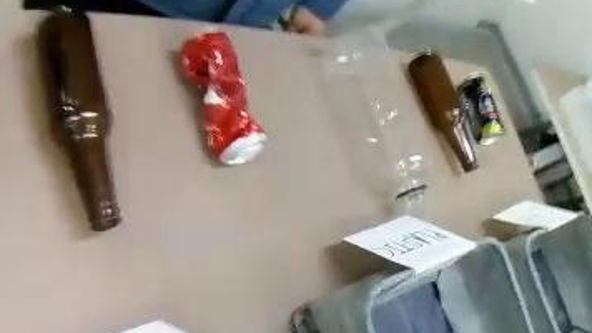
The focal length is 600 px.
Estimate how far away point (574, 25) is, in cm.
327.8
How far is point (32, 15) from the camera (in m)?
0.46
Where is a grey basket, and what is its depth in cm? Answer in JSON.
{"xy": [483, 307], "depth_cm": 76.4}
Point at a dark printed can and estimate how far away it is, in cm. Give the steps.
Pixel: (479, 104)
Endpoints: (469, 78), (494, 140)
Apparent size = √((494 - 469)² + (140 - 78)²) = 67 px
Actual size ≈ 11.4 cm
Distance from the camera = focal length · actual size / apparent size = 600 · 11.4 / 67 = 102.1 cm
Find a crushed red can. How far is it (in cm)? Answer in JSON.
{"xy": [235, 137], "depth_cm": 55.8}
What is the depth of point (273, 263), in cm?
59.4
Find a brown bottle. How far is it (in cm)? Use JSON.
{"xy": [80, 112], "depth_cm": 43.4}
